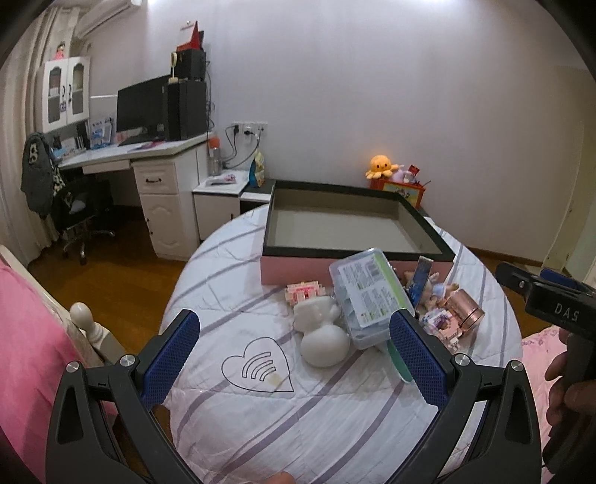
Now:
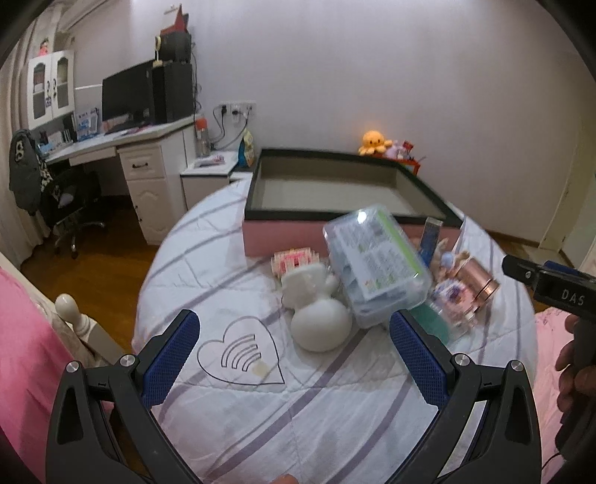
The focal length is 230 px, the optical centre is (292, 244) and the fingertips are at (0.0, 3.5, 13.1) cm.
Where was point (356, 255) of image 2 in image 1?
[355, 291]
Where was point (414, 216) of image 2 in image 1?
[410, 252]
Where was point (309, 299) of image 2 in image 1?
[316, 325]
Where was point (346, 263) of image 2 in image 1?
[347, 297]
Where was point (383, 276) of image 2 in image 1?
[376, 309]
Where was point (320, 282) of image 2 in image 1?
[326, 311]
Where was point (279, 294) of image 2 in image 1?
[290, 319]
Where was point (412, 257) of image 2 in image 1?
[401, 295]
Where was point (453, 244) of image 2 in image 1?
[446, 275]
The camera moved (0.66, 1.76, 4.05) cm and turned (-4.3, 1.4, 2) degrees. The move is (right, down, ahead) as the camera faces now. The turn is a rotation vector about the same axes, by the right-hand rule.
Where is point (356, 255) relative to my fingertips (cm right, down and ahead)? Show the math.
In image 1: (355, 291)
Lens distortion: too large to triangulate
Depth by eye ≈ 16.4 cm
Right of the camera = (x - centre x) * depth / focal length = (356 - 292) * 16.4 / 230 = 4.6 cm
Down from the camera = (y - centre y) * depth / focal length = (255 - 244) * 16.4 / 230 = 0.8 cm
Offset = (right, down, depth) - fingertips = (4.6, 0.8, 16.4) - (0.0, 3.5, 13.1) = (4.6, -2.7, 3.3) cm
Would closing now pinch that exact spot? no
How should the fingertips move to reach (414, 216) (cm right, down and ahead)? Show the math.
In image 1: (410, 252)
Lens distortion: too large to triangulate
Depth by eye ≈ 23.4 cm
Right of the camera ≈ 13.9 cm
Down from the camera ≈ -3.2 cm
Offset = (right, down, depth) - fingertips = (13.9, -3.2, 23.4) - (0.0, 3.5, 13.1) = (13.9, -6.7, 10.3) cm
Would closing now pinch that exact spot? no
